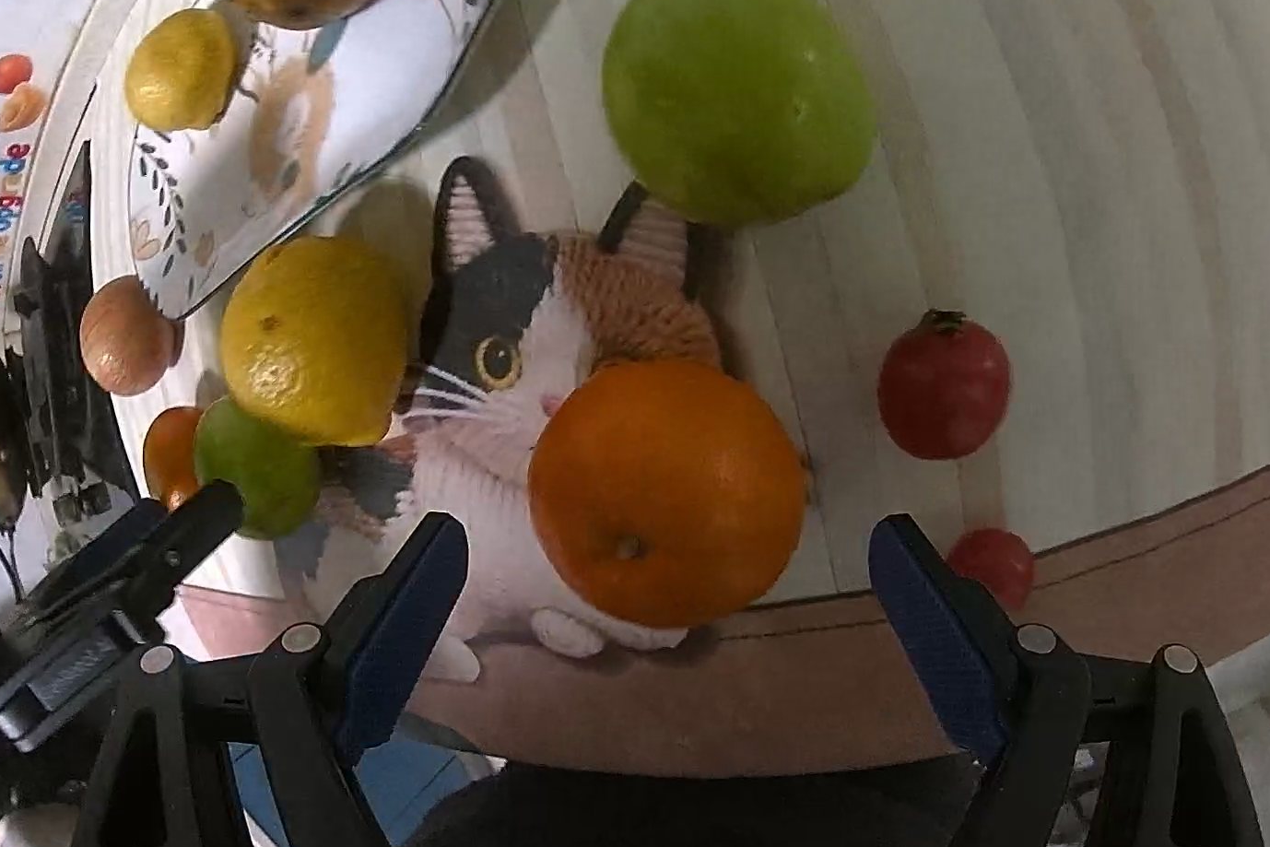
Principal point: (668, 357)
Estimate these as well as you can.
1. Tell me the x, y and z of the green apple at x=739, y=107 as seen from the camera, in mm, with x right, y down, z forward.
[13, -44, 91]
